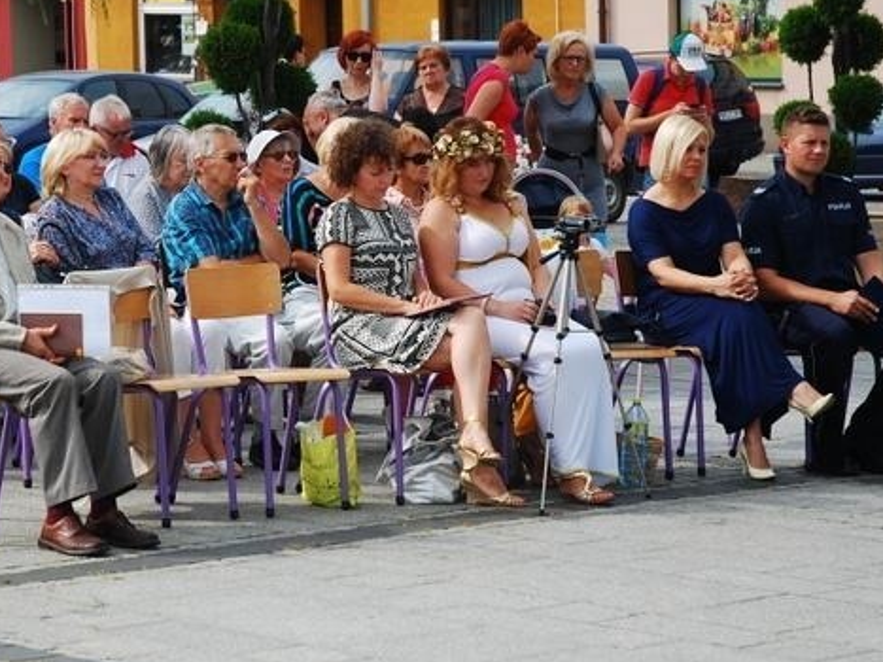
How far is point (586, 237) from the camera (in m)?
11.180
